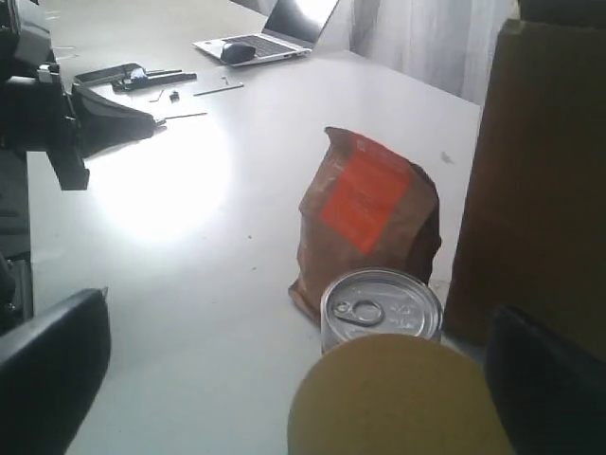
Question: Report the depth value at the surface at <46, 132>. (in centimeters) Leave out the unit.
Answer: 42.5

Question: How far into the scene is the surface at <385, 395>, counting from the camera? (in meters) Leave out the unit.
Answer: 0.206

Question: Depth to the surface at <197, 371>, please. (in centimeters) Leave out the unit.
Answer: 39.9

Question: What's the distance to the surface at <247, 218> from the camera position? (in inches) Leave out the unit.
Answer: 23.0

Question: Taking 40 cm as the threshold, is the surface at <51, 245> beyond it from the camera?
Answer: yes

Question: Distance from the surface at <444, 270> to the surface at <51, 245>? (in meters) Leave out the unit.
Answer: 0.452

